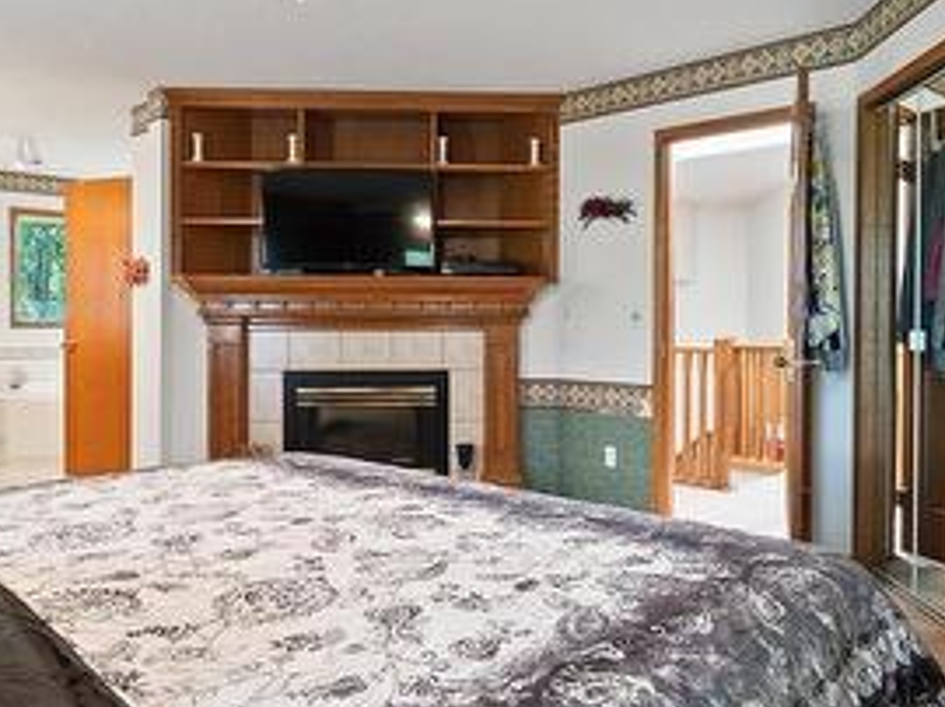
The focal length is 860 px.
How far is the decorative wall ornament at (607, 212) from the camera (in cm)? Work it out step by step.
Edge pixels: (577, 214), (637, 210)
True size ~ 31.7 cm
Size in the image = sqrt((637 - 577)**2 + (214 - 210)**2) = 60 px
Distance = focal length * true size / size in the image = 860 * 31.7 / 60 = 454.4 cm
